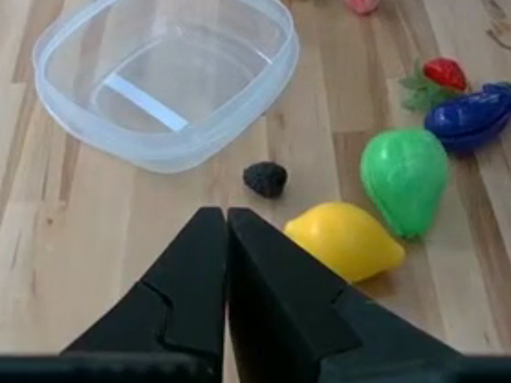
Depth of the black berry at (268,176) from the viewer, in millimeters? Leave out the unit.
381
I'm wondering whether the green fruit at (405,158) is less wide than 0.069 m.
yes
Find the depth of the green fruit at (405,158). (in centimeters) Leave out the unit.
33.1
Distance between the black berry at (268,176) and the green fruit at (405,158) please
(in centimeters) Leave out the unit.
8.7
